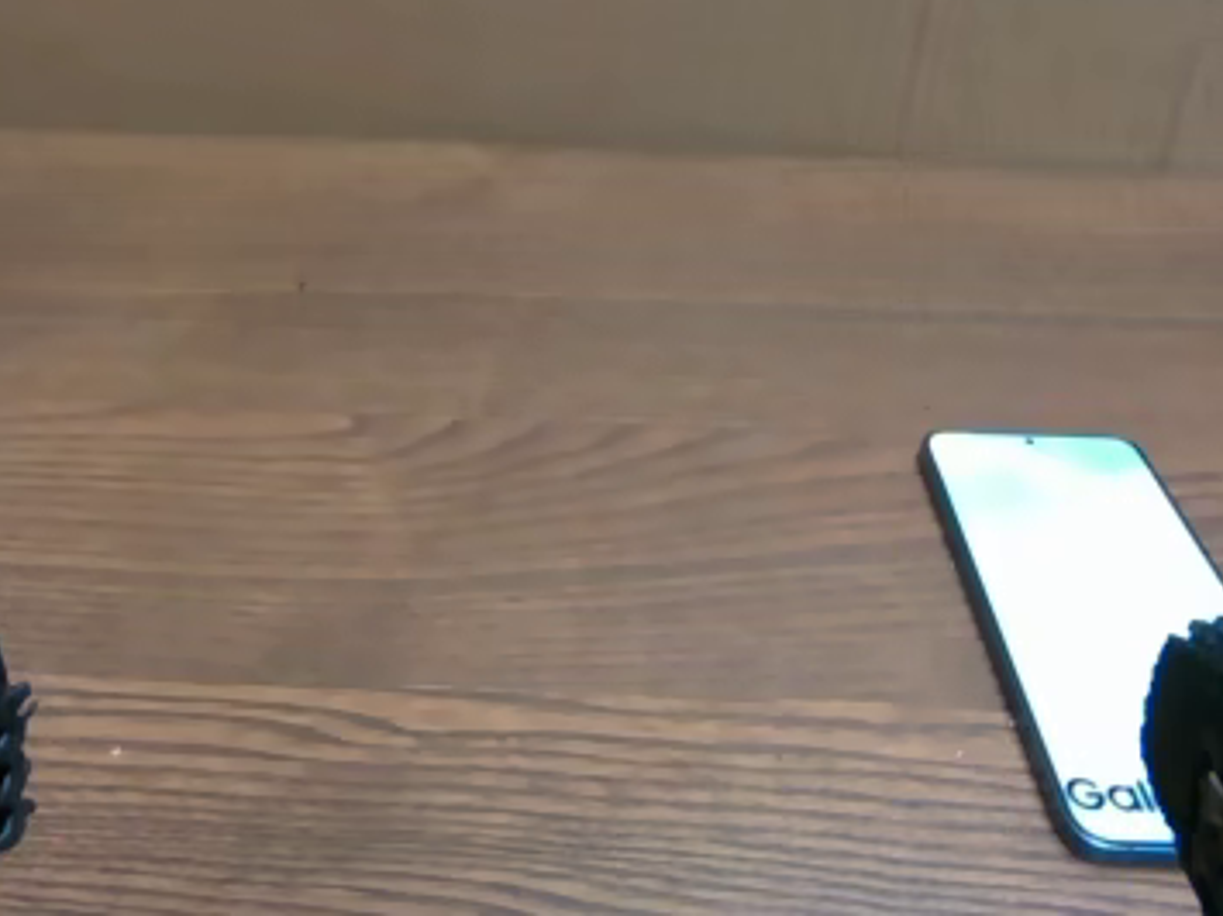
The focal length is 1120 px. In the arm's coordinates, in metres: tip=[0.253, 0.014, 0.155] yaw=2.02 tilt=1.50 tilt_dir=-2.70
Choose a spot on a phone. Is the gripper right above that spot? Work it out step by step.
Phone: at (1086, 566)
Going straight down, the gripper lands: below the picture
Error right in the picture ≈ 0.164 m
Error up in the picture ≈ 0.183 m
Picture right, in the arm's axes = (cos(yaw), sin(yaw)) = (cos(2.02), sin(2.02)) = (-0.434, 0.901)
Picture up, in the arm's axes = (-sin(yaw), cos(yaw)) = (-0.901, -0.434)
Move = error right · picture right + error up · picture up = 0.164 · (-0.434, 0.901) + 0.183 · (-0.901, -0.434) = (-0.236, 0.068) m
Goal = tip + move = (0.253, 0.014) + (-0.236, 0.068) = (0.017, 0.082) m
Length of the move = √((-0.236)² + 0.068²) = 0.246 m
Lined up (within 0.02 m)? 0.246 ≥ 0.02, so no
